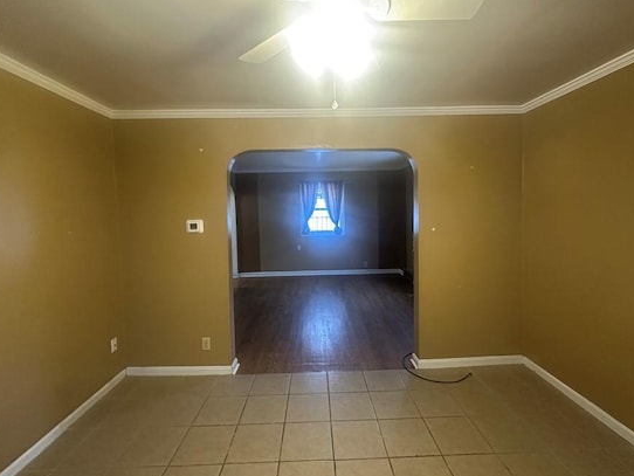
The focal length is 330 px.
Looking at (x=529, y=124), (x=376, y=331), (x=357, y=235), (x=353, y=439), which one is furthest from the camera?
(x=357, y=235)

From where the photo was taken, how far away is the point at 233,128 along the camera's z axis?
284 cm

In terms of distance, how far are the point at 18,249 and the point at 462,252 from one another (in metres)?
3.20

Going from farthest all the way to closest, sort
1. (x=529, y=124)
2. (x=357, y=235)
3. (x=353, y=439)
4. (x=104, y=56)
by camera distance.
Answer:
1. (x=357, y=235)
2. (x=529, y=124)
3. (x=353, y=439)
4. (x=104, y=56)

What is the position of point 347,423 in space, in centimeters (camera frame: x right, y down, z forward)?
(21, 126, 233)

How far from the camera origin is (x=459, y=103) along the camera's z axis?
2.74 m

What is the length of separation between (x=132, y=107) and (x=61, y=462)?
2481 millimetres

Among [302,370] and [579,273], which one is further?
[302,370]

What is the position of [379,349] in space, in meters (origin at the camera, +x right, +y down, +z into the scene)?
(0.66, 1.16, 3.55)

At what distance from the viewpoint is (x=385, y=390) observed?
9.01ft

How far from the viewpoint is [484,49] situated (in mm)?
1780

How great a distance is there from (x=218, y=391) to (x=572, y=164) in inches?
127

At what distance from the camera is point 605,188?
2.10m

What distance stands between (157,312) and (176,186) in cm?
113

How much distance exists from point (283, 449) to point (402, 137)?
251 centimetres

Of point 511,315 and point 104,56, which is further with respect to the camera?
point 511,315

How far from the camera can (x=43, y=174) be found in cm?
210

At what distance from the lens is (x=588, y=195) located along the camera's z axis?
87.9 inches

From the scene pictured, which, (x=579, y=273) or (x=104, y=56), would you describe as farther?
(x=579, y=273)

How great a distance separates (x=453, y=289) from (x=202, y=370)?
235cm

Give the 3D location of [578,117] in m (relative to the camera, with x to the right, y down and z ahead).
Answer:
(1.84, -0.85, 2.28)

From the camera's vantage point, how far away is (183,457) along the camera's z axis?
6.76 feet

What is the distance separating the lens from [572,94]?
2.31m
